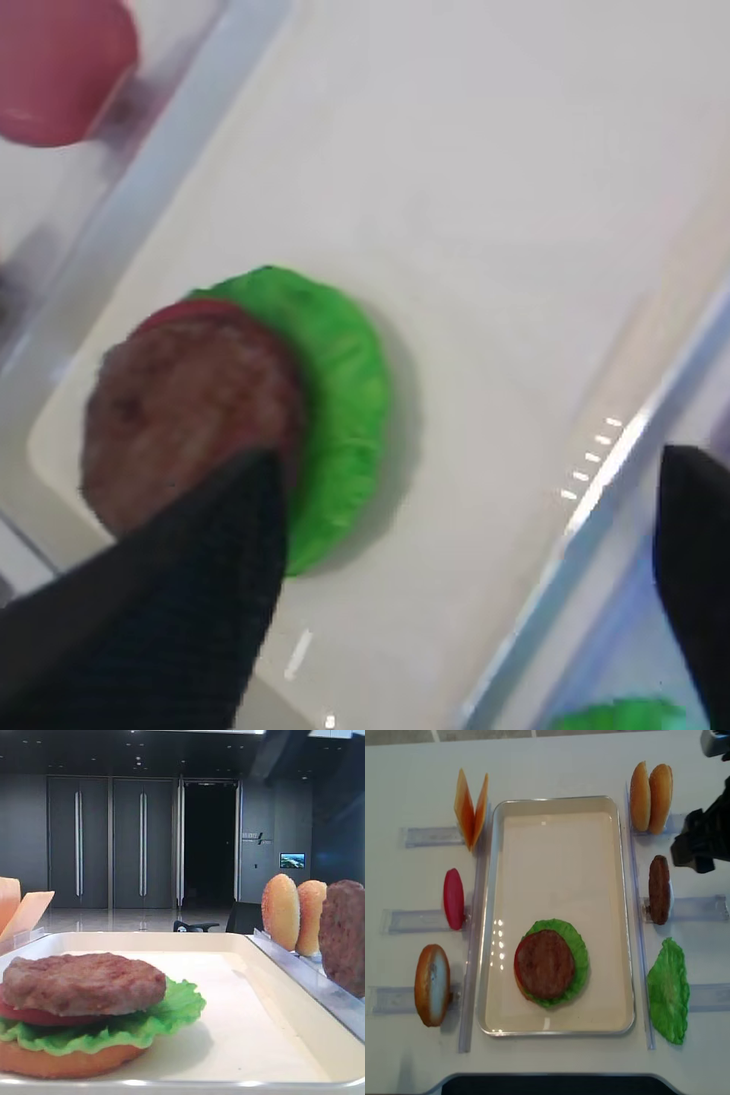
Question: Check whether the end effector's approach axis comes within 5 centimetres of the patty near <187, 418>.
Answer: no

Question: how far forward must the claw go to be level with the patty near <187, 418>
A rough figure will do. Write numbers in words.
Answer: fourteen centimetres

